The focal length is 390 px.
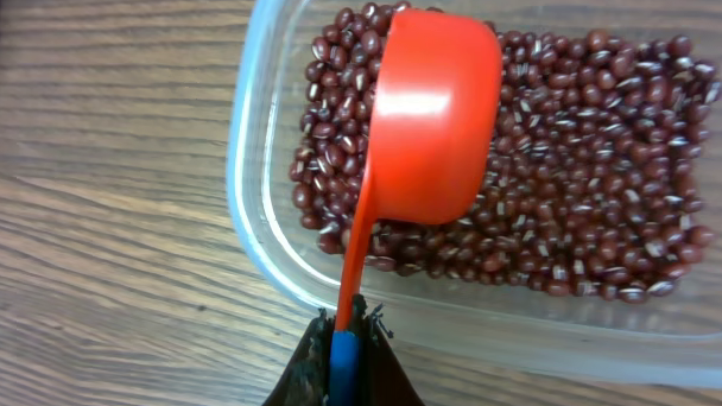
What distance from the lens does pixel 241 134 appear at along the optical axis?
0.175m

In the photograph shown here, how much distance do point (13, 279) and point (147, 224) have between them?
0.080 metres

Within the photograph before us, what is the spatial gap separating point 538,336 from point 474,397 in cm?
3.7

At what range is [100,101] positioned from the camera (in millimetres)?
194

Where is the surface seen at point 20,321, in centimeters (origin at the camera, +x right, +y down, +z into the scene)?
(-17.2, 6.0, 19.2)

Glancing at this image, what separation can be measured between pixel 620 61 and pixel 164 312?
21.5 cm

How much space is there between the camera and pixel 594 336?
0.157 metres

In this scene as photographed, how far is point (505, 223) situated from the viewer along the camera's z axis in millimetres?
140

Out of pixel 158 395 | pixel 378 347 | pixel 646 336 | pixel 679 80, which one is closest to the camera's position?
pixel 378 347

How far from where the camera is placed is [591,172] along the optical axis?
137 millimetres

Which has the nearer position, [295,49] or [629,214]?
[629,214]

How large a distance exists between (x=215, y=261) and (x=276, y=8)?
12.2 centimetres

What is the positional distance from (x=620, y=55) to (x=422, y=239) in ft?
0.309

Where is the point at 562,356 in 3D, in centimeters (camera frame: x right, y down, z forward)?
(8.2, 6.3, 15.9)

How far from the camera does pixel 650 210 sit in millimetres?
132

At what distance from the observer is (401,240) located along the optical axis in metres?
0.144

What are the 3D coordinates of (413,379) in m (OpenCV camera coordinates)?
(0.023, 0.076, 0.166)

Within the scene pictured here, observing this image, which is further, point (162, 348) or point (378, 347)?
point (162, 348)

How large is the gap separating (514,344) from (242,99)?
6.37 inches

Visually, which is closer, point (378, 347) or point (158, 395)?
point (378, 347)

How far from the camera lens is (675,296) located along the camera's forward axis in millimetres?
156

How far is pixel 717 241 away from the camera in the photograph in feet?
0.508

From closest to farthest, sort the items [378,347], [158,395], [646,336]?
[378,347] < [646,336] < [158,395]
